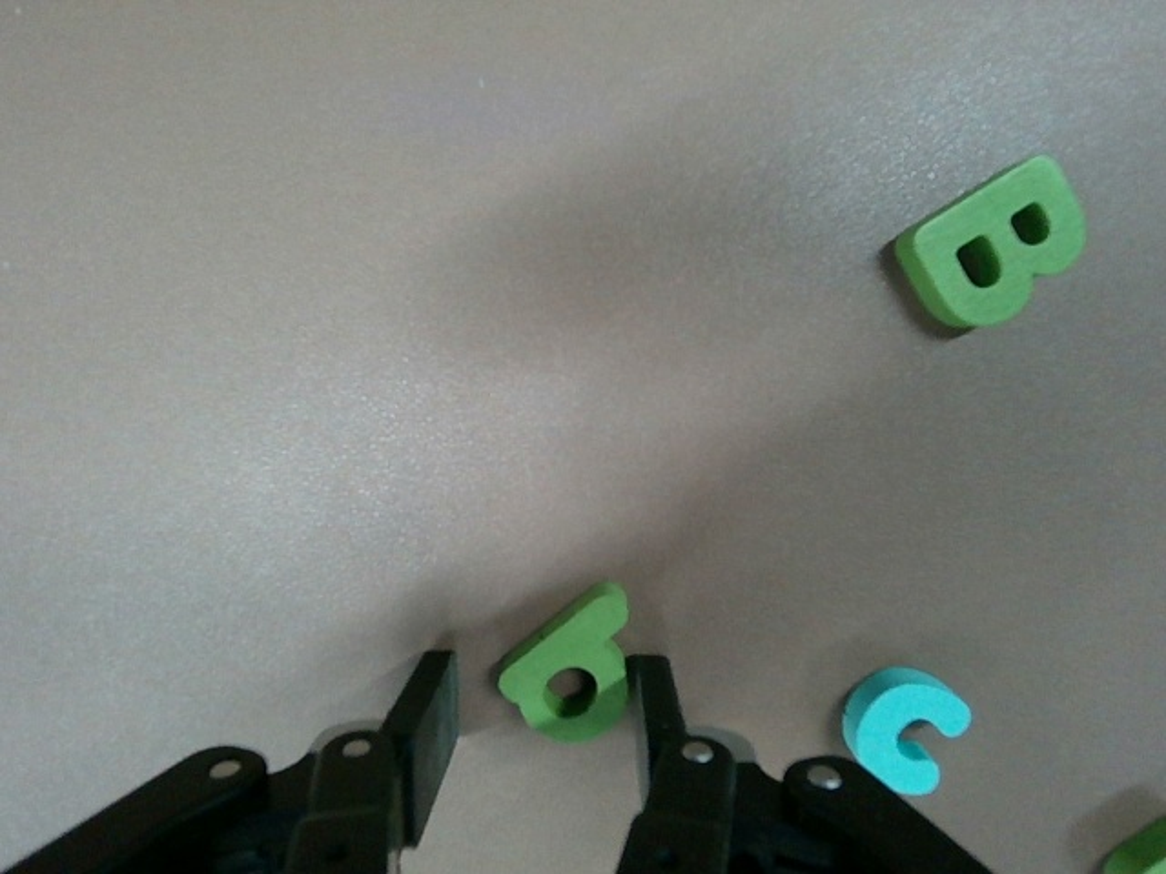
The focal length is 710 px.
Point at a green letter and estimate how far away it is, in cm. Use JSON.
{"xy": [569, 669], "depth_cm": 15.4}
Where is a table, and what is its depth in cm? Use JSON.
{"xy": [458, 274], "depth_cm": 14.5}
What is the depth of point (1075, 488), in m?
0.150
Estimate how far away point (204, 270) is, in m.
0.145
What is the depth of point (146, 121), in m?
0.142
